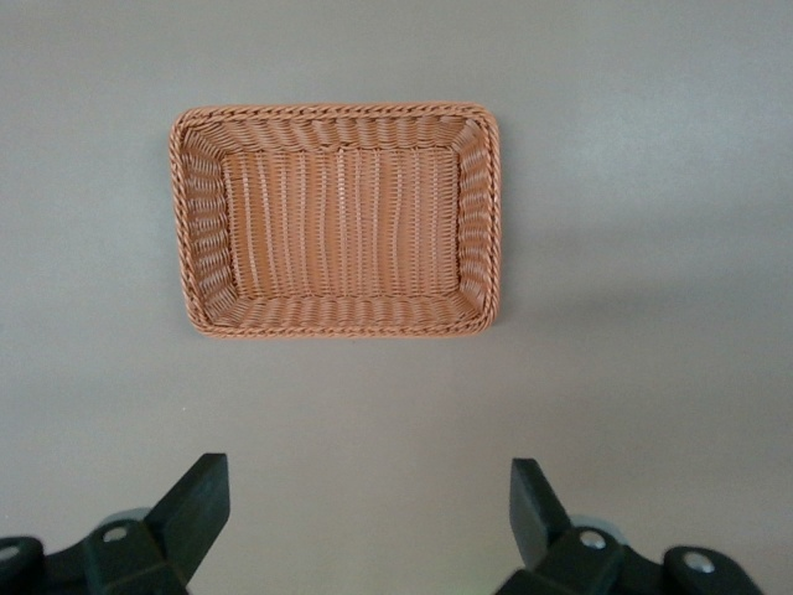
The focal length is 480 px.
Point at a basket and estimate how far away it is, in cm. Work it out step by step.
Location: (331, 220)
Endpoints: (176, 222), (498, 218)
Size in pixels = √((498 − 176)² + (222 − 218)²) = 322 px
Real size ≈ 34.3 cm
Distance from the camera = focal length × real size / size in pixels = 480 × 34.3 / 322 = 51.1 cm
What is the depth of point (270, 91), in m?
0.543
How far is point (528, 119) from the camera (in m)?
0.547
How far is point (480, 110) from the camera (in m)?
0.487
